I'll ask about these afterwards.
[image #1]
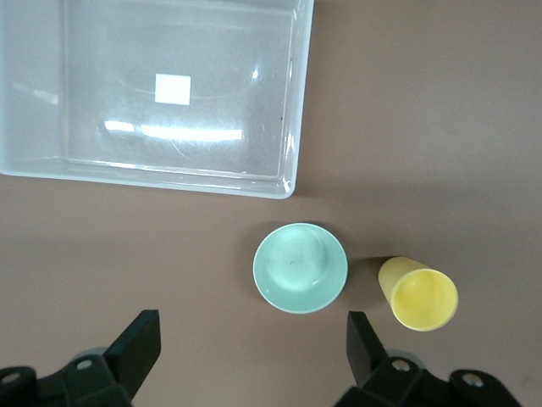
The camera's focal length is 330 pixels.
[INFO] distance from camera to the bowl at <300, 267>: 45 cm.
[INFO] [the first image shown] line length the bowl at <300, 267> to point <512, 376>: 36 cm.
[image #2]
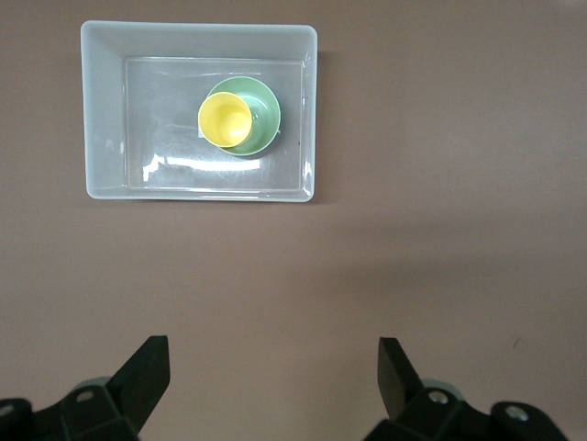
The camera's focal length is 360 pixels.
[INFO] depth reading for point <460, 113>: 59 cm.
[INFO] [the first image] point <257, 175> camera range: 44 cm.
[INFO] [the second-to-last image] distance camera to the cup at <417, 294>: 43 cm.
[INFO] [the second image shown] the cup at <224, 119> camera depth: 53 cm.
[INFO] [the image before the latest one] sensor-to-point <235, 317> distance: 47 cm.
